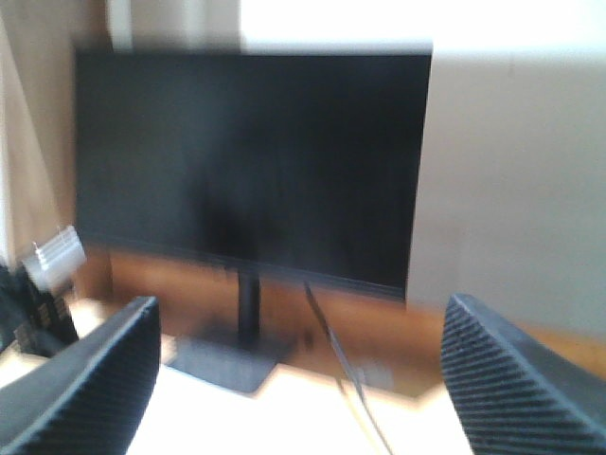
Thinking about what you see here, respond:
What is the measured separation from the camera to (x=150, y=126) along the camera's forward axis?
70.6 centimetres

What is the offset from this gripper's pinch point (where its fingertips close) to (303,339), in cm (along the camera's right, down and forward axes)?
(0.7, 20.5, 73.6)

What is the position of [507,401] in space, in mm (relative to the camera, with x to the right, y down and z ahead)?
(39, 36, 89)

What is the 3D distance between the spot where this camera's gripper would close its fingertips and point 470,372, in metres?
0.042

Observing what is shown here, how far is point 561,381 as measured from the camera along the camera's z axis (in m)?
0.078

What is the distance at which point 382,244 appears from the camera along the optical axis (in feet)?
1.982

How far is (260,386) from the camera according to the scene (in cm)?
69.0

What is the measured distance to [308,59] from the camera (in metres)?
0.612

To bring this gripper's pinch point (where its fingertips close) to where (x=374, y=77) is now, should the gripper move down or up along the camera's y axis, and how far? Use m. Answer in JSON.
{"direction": "up", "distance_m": 0.200}

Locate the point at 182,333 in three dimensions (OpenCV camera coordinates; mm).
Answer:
(-217, 224, 863)

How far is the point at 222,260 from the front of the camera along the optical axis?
688mm

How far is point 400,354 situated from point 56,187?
26.21 inches

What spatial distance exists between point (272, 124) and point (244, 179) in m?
0.088

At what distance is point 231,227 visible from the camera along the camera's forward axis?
2.226 ft

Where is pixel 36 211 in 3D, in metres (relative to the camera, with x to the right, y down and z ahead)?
(-0.442, -0.001, 0.789)

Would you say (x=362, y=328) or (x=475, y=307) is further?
(x=362, y=328)

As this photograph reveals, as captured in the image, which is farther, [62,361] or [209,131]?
[209,131]

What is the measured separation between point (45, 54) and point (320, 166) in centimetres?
50.1

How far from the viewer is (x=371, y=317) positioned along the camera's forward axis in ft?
2.663

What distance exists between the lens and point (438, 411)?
670 mm

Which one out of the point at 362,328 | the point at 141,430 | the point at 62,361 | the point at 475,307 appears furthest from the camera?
the point at 362,328

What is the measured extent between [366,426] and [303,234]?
0.887ft

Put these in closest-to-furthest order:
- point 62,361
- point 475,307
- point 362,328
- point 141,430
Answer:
point 62,361 → point 475,307 → point 141,430 → point 362,328

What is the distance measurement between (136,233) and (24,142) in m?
0.233

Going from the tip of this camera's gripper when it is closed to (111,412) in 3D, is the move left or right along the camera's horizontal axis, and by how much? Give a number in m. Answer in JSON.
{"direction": "left", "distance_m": 0.036}

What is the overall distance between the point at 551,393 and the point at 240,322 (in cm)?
76.2

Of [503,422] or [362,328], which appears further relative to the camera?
[362,328]
